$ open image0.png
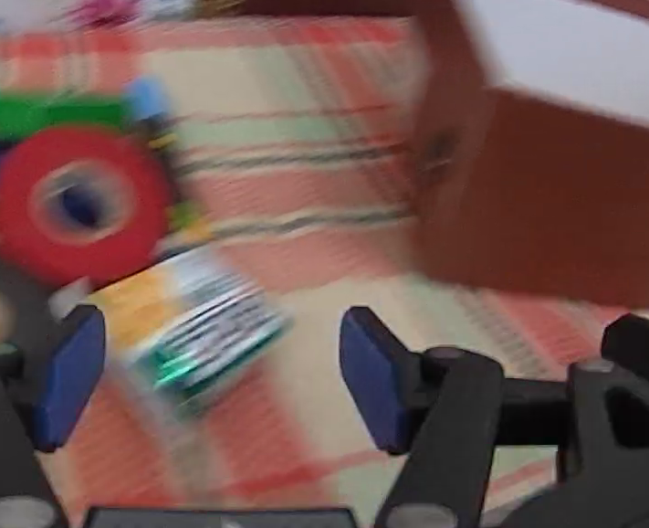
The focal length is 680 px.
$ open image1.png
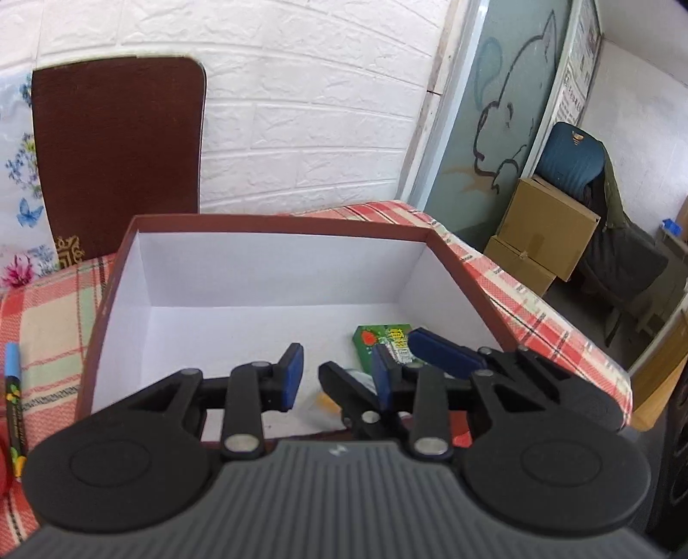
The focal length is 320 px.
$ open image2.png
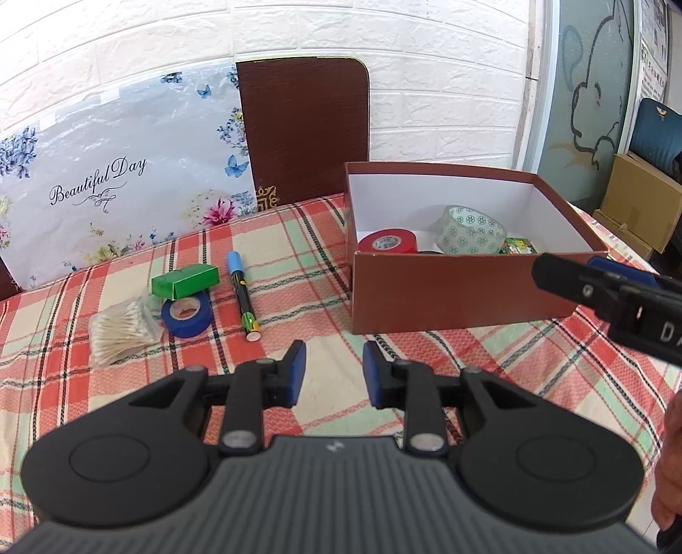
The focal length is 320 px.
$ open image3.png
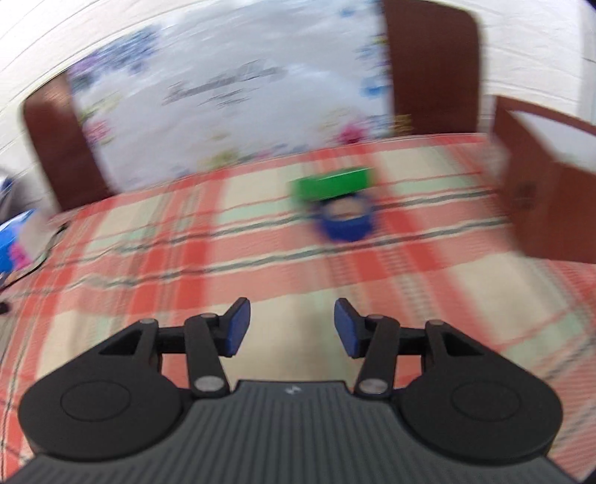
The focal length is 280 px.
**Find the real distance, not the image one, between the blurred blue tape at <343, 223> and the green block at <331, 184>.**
around 0.039 m

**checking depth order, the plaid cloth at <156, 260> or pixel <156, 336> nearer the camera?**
pixel <156, 336>

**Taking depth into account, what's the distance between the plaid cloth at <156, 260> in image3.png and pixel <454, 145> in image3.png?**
around 0.417 m

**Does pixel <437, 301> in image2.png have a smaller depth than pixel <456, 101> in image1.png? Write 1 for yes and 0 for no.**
1

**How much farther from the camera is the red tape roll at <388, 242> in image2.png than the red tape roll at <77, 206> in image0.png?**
0.112 m

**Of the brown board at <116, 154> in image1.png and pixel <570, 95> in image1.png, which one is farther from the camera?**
pixel <570, 95> in image1.png

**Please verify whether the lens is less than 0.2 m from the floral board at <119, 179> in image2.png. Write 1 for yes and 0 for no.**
0

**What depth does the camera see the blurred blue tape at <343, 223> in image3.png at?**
around 0.232 m

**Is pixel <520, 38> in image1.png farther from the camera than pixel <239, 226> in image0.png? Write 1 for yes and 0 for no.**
1

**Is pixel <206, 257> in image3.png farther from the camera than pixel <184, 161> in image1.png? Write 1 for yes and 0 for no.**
0

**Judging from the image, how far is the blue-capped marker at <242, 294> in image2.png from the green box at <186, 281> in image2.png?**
around 0.061 m

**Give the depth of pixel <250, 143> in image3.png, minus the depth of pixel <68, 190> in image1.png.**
0.142 m

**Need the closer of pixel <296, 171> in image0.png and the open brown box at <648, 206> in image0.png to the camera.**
the open brown box at <648, 206> in image0.png

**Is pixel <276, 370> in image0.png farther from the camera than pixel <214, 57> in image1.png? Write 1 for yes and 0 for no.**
0

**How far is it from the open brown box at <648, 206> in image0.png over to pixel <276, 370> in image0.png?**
around 0.171 m

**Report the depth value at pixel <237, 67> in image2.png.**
around 0.355 m

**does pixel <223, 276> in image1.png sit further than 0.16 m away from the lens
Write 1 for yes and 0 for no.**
1

